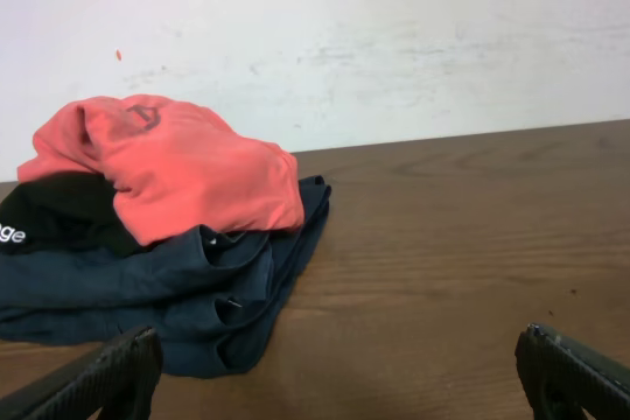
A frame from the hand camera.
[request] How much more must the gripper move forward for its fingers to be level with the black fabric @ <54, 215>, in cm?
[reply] 19.7
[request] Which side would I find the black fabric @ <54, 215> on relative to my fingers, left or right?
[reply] left
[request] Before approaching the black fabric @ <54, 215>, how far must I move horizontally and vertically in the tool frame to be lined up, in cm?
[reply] 22.9 to the left, then 6.3 down
